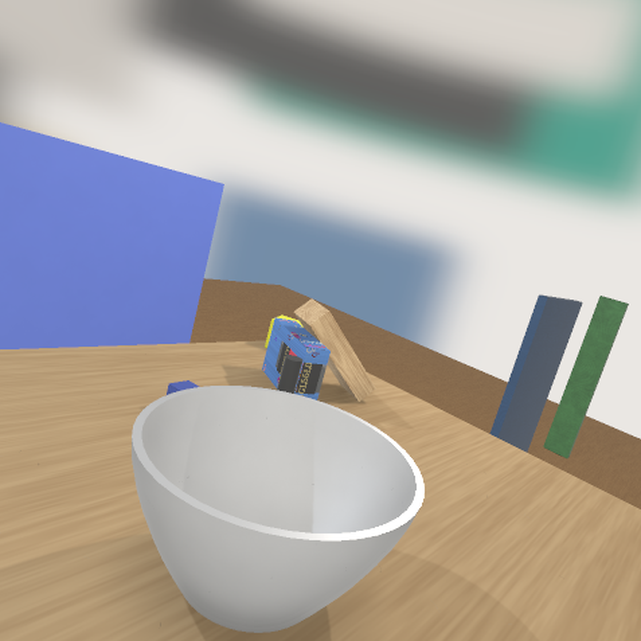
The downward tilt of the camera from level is 12°.
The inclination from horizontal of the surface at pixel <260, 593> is 66°.
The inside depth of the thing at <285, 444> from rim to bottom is 88 millimeters.
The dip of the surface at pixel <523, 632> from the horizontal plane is 0°.
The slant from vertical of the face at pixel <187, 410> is 13°.
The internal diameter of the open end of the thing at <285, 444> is 164 millimeters.
